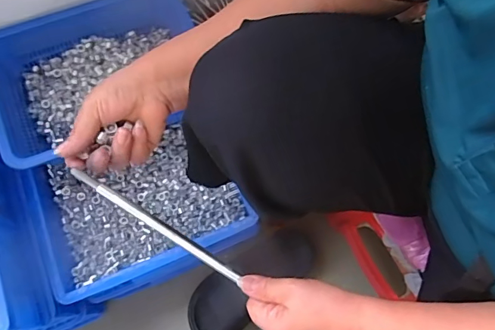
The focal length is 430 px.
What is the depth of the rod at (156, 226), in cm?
42.1
